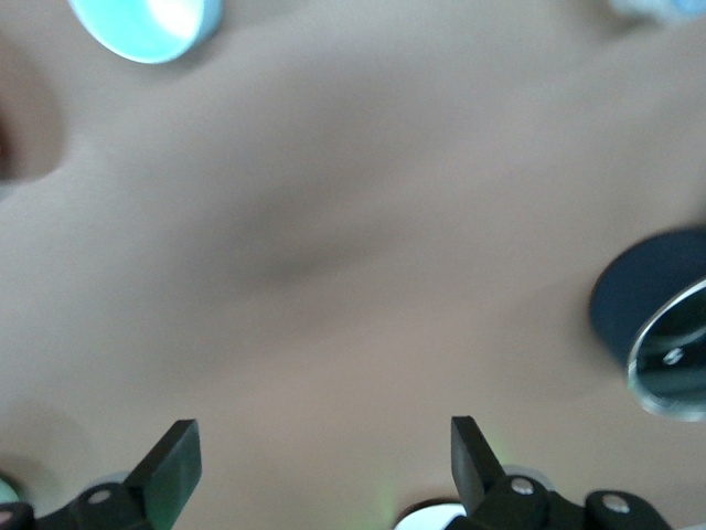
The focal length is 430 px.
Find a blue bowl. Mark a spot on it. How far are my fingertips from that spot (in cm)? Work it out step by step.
Where the fingertips would meet: at (327, 422), depth ~ 16.4 cm
Blue bowl: at (150, 32), depth ~ 30.4 cm
Forward = object depth - fingertip depth = 30.4 - 16.4 = 14.0 cm
Right of the fingertips ~ -13.7 cm
Down from the fingertips ~ -22.8 cm
Straight-line distance = sqrt(forward**2 + right**2 + down**2) = sqrt(14.0**2 + (-13.7)**2 + (-22.8)**2) = 30.1 cm
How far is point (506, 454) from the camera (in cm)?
55.7
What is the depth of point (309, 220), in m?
0.392
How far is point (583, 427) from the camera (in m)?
0.531
